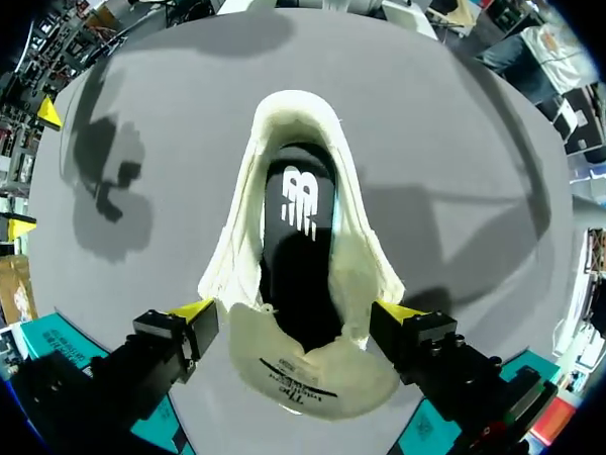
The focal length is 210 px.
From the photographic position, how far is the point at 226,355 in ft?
0.69

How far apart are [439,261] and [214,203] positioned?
0.26 meters

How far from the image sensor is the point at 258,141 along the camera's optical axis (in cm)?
12.3

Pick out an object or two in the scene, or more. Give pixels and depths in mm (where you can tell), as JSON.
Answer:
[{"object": "black insole", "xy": [295, 238], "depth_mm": 175}, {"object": "tongue", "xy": [291, 373]}]

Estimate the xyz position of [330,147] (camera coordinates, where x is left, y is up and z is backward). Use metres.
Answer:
(-0.017, 0.048, -0.121)

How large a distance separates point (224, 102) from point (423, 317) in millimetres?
273

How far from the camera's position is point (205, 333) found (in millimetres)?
87

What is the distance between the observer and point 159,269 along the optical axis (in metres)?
0.21

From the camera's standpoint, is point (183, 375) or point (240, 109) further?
point (240, 109)

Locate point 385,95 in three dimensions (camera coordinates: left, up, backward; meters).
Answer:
(-0.102, 0.163, -0.214)

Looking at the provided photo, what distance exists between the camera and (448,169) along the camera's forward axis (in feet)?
0.71

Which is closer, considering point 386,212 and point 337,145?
point 337,145

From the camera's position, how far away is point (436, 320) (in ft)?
0.22

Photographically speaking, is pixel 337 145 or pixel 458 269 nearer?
pixel 337 145

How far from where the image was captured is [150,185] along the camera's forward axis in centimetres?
21.0

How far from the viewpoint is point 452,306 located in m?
0.21

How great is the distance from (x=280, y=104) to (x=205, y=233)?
161 mm

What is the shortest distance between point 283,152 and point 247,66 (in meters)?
0.16
